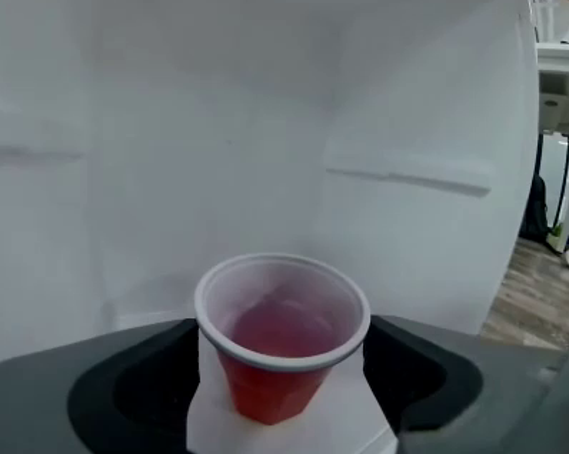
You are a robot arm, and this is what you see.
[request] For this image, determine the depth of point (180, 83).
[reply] Around 0.12 meters.
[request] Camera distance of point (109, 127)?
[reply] Depth: 0.11 meters.
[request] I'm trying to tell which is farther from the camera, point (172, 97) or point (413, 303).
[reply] Point (413, 303) is more distant.
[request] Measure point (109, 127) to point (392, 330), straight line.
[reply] Close to 0.18 meters.
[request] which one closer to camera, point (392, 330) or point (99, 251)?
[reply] Point (392, 330).
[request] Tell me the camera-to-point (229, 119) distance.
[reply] Its depth is about 0.14 meters.
